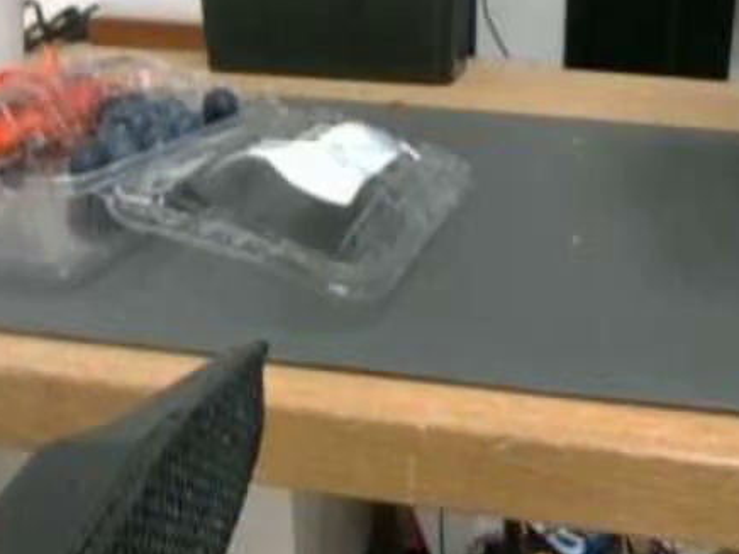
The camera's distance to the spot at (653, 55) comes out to 2674 millimetres.
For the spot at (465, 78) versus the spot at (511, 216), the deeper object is the spot at (465, 78).
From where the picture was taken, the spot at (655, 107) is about 680 millimetres away.
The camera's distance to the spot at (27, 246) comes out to 342 millimetres.
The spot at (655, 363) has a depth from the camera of 260 millimetres.
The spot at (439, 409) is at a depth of 243 millimetres.
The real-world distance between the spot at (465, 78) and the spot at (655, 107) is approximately 191 millimetres.
